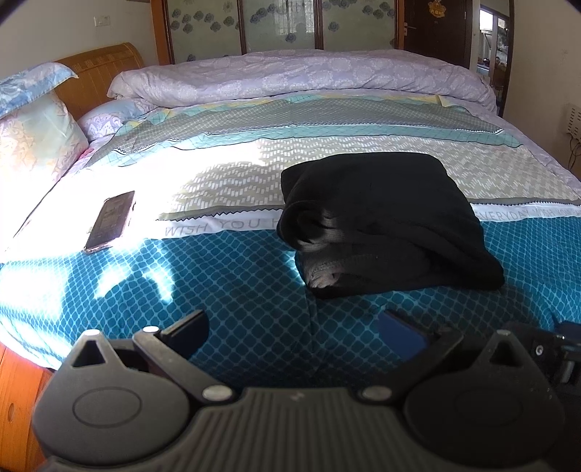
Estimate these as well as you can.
Please verify whether the lens is less than 2 m from the rolled lilac duvet near 297,77. (Y/N)
Answer:
Y
Is the distance from the camera to the phone near 111,219 smaller than the distance from the camera to the spot at 319,291? (Y/N)
Answer:
N
Which object, the wooden headboard near 97,73 or the patterned bedspread near 232,276, has more distance to the camera?
Answer:
Farther: the wooden headboard
Compute the norm of the vector from the spot at 256,131 to the rolled lilac duvet near 297,77. Answer in m.
Answer:
Around 0.543 m, point to point.
